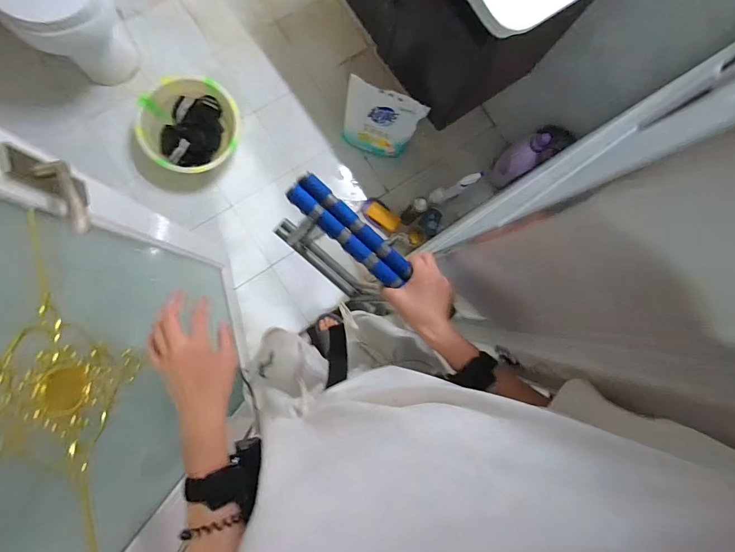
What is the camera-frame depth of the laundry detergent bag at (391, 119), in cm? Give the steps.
Opposite edges: (348, 81), (428, 114)
Real size across the line of sight ≈ 33.5 cm
Size in pixels = sqrt((428 - 348)^2 + (114 - 81)^2) = 87 px
Focal length ≈ 360 px
Depth = focal length * real size / size in pixels = 360 * 33.5 / 87 = 138.6 cm
